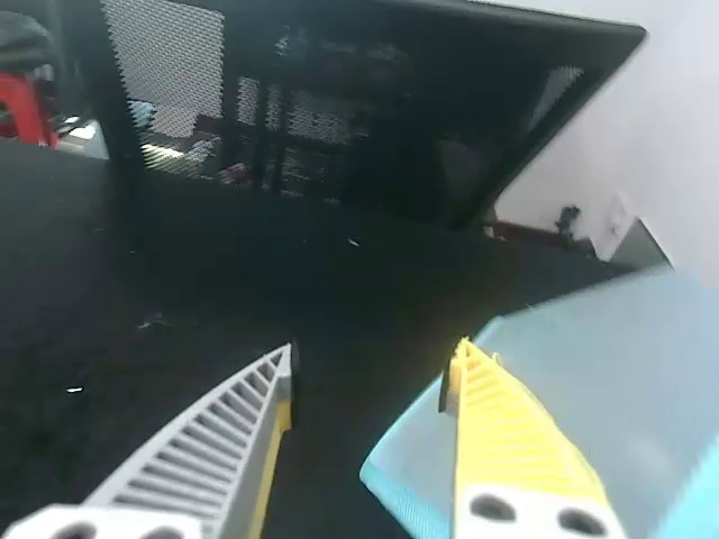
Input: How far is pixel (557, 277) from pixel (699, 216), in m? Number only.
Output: 1.017
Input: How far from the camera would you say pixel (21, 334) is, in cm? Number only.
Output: 32.6
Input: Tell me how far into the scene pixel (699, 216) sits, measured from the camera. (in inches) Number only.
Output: 48.7
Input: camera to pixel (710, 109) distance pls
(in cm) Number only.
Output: 122.2
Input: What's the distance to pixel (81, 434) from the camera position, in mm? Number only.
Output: 278
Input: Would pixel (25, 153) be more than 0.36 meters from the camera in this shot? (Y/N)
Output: Y
